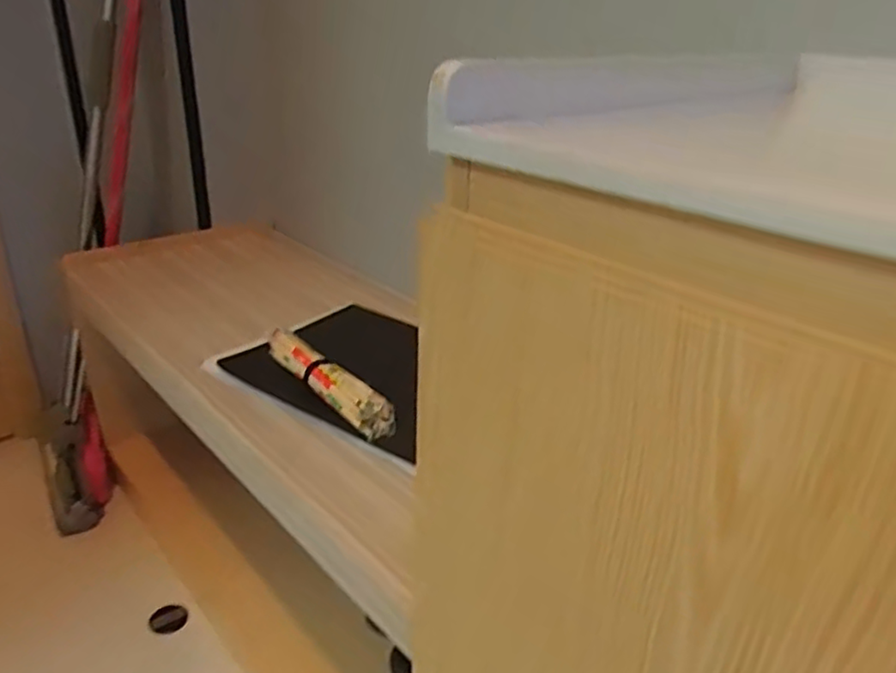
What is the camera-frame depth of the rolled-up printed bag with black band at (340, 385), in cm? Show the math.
Opposite edges: (273, 330), (393, 433)
Real span parallel to the image plane ≈ 18.7 cm
Span in the image = √((393 - 273)² + (433 - 330)²) = 158 px
Focal length ≈ 680 px
Distance from the camera = focal length × real span / span in the image = 680 × 18.7 / 158 = 80.5 cm
